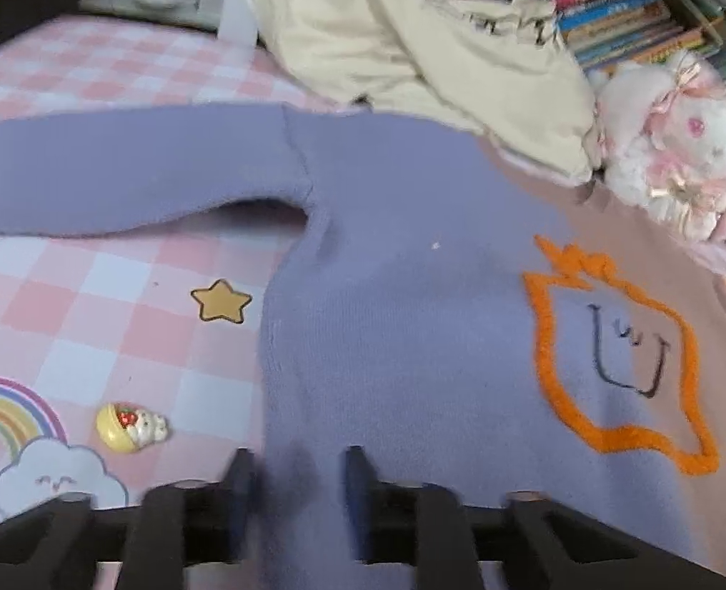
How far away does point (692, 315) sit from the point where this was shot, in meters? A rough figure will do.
The camera is 0.35 meters from point (692, 315).
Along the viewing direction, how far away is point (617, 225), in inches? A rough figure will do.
Maybe 16 inches.
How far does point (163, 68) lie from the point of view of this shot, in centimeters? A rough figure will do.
Looks like 38 centimeters.
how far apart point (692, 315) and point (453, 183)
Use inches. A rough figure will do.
It comes to 8 inches.
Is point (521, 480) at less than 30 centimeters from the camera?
Yep
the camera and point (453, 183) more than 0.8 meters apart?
Nope
